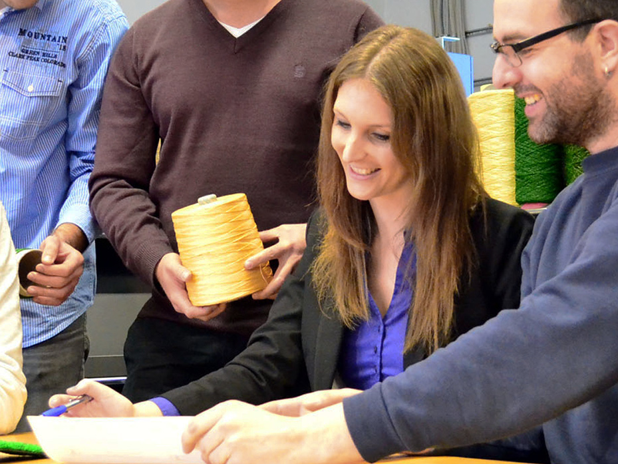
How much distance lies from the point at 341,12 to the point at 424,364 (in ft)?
4.06

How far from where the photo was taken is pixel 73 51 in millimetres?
2480

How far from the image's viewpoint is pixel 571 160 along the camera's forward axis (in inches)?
123

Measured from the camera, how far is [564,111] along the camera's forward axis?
158 cm

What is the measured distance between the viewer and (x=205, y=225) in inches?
76.9

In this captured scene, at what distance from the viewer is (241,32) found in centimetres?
232

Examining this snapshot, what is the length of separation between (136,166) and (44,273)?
339mm

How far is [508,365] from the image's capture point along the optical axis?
1.24m

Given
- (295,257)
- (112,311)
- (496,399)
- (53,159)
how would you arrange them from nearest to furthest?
(496,399)
(295,257)
(53,159)
(112,311)

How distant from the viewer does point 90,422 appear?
136 cm

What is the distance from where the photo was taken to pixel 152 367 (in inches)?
88.8

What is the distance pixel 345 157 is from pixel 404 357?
0.35m

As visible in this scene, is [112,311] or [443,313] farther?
[112,311]

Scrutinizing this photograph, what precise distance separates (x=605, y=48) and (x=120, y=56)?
1.19 meters

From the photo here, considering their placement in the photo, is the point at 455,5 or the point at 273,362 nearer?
the point at 273,362

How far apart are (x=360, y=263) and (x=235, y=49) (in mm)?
658

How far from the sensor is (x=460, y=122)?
75.1 inches

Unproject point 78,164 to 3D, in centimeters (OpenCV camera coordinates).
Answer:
(-52, -15, 252)

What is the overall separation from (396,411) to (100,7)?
1585 mm

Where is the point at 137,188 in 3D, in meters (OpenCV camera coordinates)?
(-0.36, -0.09, 2.36)

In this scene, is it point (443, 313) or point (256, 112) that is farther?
point (256, 112)

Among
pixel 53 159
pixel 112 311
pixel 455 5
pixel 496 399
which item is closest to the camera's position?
pixel 496 399

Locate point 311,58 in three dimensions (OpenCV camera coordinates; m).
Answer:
(0.01, -0.35, 2.28)
